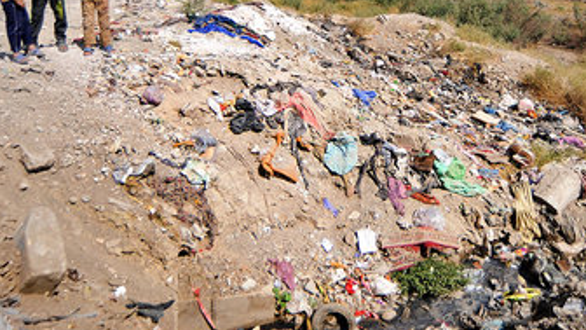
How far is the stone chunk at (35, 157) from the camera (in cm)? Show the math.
Opposite edges: (20, 158), (55, 158)
Real size: about 27.8 cm
Size in pixels = 55 - 20 = 35 px
Focal length: about 390 px
Distance = focal length * real size / size in pixels = 390 * 27.8 / 35 = 309.8 cm
